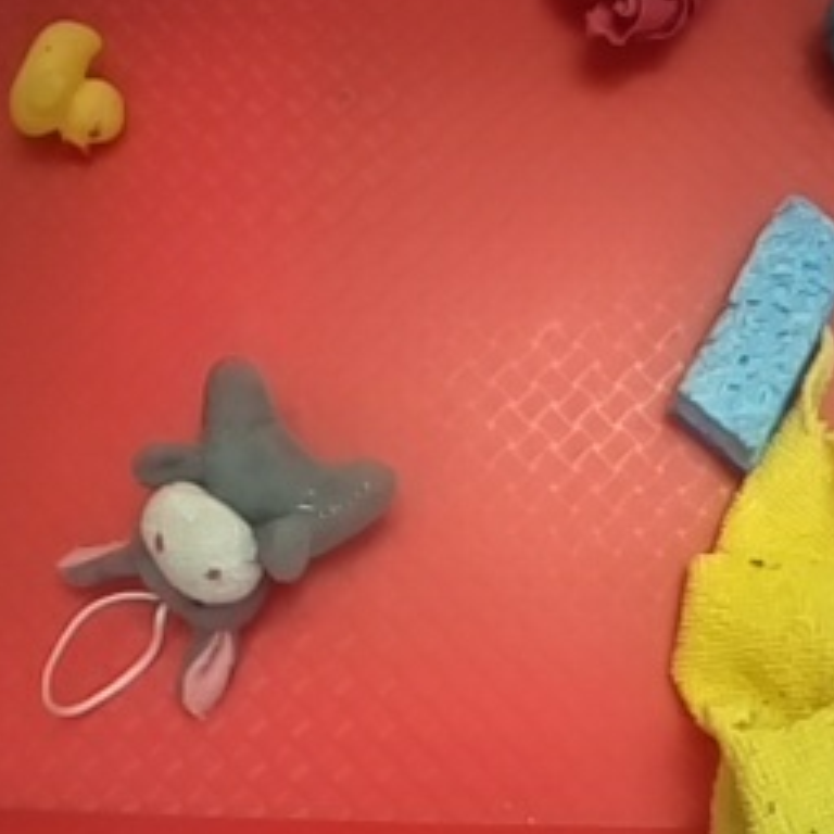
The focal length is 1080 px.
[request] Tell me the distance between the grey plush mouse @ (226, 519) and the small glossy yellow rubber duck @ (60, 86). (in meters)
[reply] 0.135 meters
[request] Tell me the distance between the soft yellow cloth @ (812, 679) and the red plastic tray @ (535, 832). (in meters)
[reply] 0.085 meters
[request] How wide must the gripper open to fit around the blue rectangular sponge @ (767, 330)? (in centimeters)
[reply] 2.7 centimeters
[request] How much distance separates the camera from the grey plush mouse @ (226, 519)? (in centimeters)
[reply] 27.7 centimeters
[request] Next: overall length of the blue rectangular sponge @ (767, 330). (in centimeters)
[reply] 7.1 centimeters
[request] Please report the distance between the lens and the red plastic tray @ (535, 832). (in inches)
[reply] 11.5 inches
